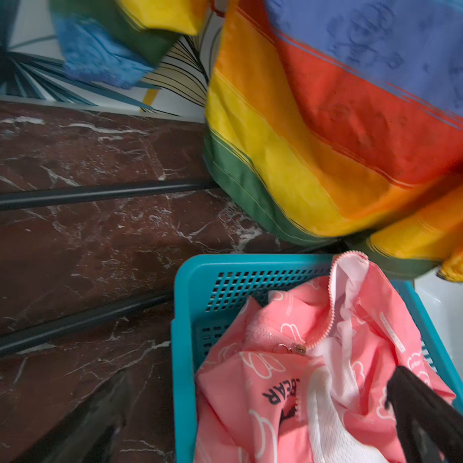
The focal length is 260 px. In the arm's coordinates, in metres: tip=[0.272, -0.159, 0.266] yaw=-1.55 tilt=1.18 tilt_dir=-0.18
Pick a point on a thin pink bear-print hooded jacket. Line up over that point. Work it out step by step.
Thin pink bear-print hooded jacket: at (296, 370)
Where the gripper would land: (178, 415)
Offset right in the picture ≈ 0.086 m
Offset up in the picture ≈ 0.029 m
Picture right, in the arm's axes = (cos(yaw), sin(yaw)) = (cos(-1.55), sin(-1.55)) = (0.021, -1.000)
Picture up, in the arm's axes = (-sin(yaw), cos(yaw)) = (1.000, 0.021)
Move = offset right · picture right + offset up · picture up = 0.086 · (0.021, -1.000) + 0.029 · (1.000, 0.021) = (0.031, -0.085) m
Target = tip + move = (0.272, -0.159) + (0.031, -0.085) = (0.303, -0.244) m
Distance to move = √(0.031² + (-0.085)²) = 0.090 m
Already lined up (within 0.02 m)? 0.090 ≥ 0.02, so no
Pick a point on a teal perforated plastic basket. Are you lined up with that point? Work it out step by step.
Teal perforated plastic basket: at (217, 280)
Where the gripper would land: (178, 415)
Offset right in the picture ≈ 0.025 m
Offset up in the picture ≈ 0.124 m
Picture right, in the arm's axes = (cos(yaw), sin(yaw)) = (cos(-1.55), sin(-1.55)) = (0.021, -1.000)
Picture up, in the arm's axes = (-sin(yaw), cos(yaw)) = (1.000, 0.021)
Move = offset right · picture right + offset up · picture up = 0.025 · (0.021, -1.000) + 0.124 · (1.000, 0.021) = (0.125, -0.022) m
Target = tip + move = (0.272, -0.159) + (0.125, -0.022) = (0.397, -0.181) m
Distance to move = √(0.125² + (-0.022)²) = 0.127 m
Lined up (within 0.02 m)? 0.127 ≥ 0.02, so no
